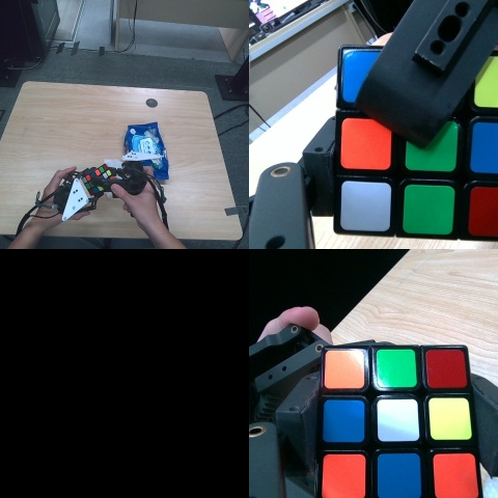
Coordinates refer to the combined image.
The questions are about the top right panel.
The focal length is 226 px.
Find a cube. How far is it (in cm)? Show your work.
Location: (431, 207)
Endpoints: (404, 209), (453, 209)
Size in pixels = 453 - 404 = 49 px
Physical size ≈ 1.6 cm
Distance = focal length × physical size / size in pixels = 226 × 1.6 / 49 = 7.4 cm
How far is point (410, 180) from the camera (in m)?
0.074
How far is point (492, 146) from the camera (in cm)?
7.2
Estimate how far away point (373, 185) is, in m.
0.075
